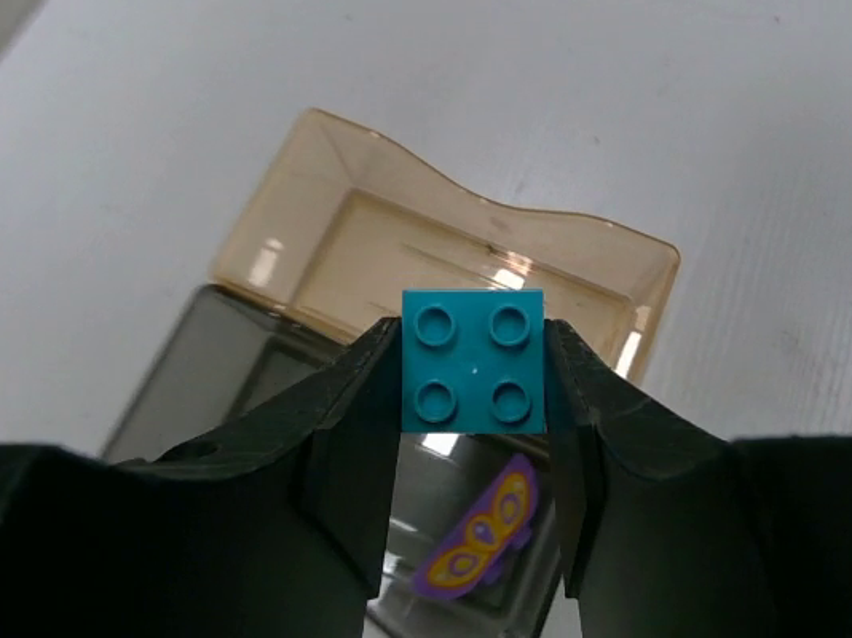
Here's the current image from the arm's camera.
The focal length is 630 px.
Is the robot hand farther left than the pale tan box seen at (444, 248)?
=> No.
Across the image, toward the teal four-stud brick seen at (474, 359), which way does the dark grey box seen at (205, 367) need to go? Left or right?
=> Right.
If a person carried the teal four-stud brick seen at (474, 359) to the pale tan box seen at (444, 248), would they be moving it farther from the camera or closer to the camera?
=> Farther.
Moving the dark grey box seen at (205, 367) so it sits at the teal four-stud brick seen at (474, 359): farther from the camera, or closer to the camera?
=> Closer.
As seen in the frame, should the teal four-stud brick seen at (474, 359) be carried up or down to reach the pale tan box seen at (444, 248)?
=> Up.
